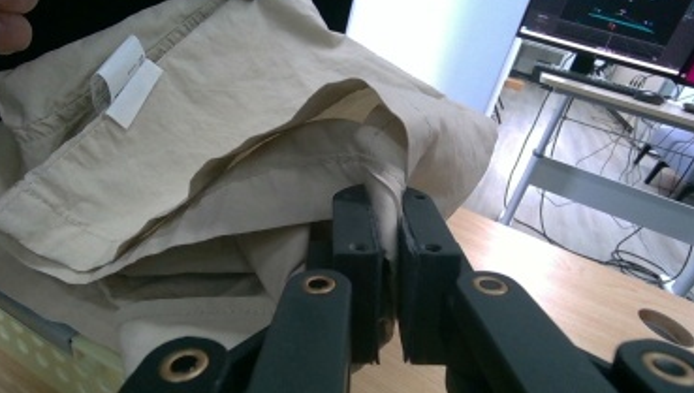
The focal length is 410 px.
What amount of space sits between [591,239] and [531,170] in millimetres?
623

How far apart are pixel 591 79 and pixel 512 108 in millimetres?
3743

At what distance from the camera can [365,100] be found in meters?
0.12

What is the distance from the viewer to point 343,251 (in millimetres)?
77

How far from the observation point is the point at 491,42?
162.3cm

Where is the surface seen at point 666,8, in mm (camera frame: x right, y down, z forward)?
(1165, -686, 1493)

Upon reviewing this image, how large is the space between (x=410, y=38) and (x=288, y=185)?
5.753 ft

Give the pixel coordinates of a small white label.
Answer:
(123, 78)

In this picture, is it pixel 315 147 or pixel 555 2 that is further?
pixel 555 2

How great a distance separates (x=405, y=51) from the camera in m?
1.74

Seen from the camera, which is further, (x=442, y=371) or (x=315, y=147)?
(x=442, y=371)

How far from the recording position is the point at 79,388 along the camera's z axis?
20.0cm

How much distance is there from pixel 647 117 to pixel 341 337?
1569 mm

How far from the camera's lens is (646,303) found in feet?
1.45

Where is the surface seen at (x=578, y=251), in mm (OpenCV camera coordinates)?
(1120, 265, 1981)

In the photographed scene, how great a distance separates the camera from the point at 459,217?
51.8 centimetres

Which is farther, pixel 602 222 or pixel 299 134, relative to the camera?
pixel 602 222

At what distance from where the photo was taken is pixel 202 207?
116 millimetres
